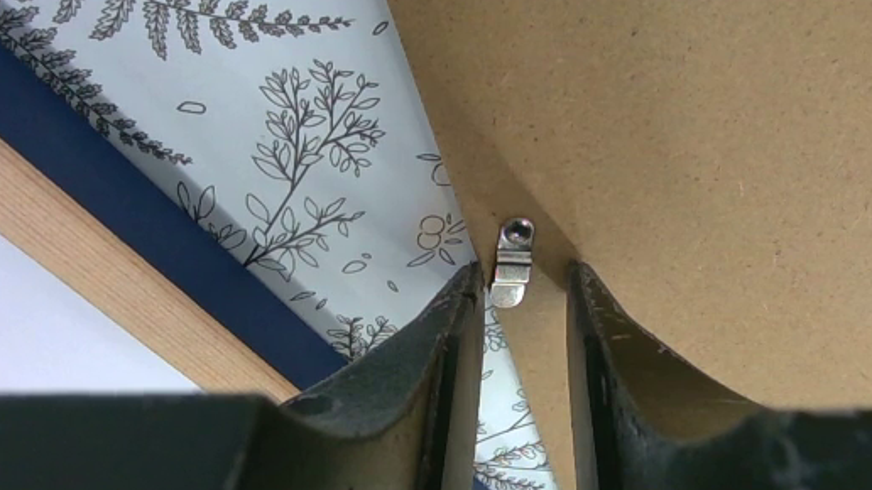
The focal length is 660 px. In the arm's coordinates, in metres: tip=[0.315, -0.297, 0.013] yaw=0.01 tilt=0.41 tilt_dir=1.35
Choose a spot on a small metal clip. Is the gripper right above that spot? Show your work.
Small metal clip: at (514, 264)
Where the gripper would land: (523, 280)
Gap right in the image ~ -0.002 m
Gap up in the image ~ 0.005 m
Image right, in the arm's axes = (cos(yaw), sin(yaw)) = (cos(0.01), sin(0.01)) = (1.000, 0.010)
Image up, in the arm's axes = (-sin(yaw), cos(yaw)) = (-0.010, 1.000)
Move = gap right * image right + gap up * image up = -0.002 * (1.000, 0.010) + 0.005 * (-0.010, 1.000) = (-0.002, 0.005) m
Target = tip + move = (0.315, -0.297) + (-0.002, 0.005) = (0.313, -0.292) m
Distance to move = sqrt((-0.002)**2 + 0.005**2) = 0.005 m
Lined up (within 0.02 m)? 0.005 < 0.02, so yes
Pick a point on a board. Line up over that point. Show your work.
Board: at (742, 39)
Where the gripper would land: (523, 280)
Gap right in the image ~ 0.044 m
Gap up in the image ~ 0.054 m
Image right, in the arm's axes = (cos(yaw), sin(yaw)) = (cos(0.01), sin(0.01)) = (1.000, 0.010)
Image up, in the arm's axes = (-sin(yaw), cos(yaw)) = (-0.010, 1.000)
Move = gap right * image right + gap up * image up = 0.044 * (1.000, 0.010) + 0.054 * (-0.010, 1.000) = (0.043, 0.054) m
Target = tip + move = (0.315, -0.297) + (0.043, 0.054) = (0.358, -0.243) m
Distance to move = sqrt(0.043**2 + 0.054**2) = 0.069 m
Already lined up (within 0.02 m)? 0.069 >= 0.02, so no
